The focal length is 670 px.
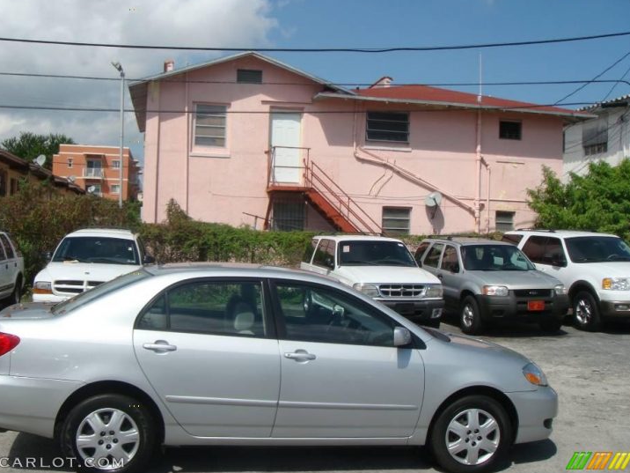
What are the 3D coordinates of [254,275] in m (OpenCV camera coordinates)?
(-0.48, 0.31, 5.29)

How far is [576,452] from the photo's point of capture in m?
6.04

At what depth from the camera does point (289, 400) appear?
4.97 meters

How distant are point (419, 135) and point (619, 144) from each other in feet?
30.9

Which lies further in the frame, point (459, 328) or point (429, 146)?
point (429, 146)

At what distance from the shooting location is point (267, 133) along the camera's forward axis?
2247 centimetres

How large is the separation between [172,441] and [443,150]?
20.4 meters

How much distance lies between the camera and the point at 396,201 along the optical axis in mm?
23547

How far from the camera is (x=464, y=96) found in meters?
26.1

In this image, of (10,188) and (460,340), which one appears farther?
(10,188)

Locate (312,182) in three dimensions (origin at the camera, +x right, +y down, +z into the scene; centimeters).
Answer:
(-8, -182, 2264)

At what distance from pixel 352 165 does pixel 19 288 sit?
12.2 meters

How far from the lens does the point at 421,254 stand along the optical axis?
15.1m

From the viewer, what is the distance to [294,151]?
22726mm

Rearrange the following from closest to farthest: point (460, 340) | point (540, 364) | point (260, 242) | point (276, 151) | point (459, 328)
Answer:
point (460, 340), point (540, 364), point (459, 328), point (260, 242), point (276, 151)

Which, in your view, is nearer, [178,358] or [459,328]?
[178,358]

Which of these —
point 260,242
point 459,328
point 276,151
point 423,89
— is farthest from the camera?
point 423,89

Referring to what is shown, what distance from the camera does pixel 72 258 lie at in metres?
11.8

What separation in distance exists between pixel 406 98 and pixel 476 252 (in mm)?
11417

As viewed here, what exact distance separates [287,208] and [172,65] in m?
8.03

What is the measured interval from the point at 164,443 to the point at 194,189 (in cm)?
1772

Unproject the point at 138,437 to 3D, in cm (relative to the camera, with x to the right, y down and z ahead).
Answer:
(-128, 145, 483)

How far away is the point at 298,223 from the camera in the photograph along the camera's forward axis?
23.0 meters
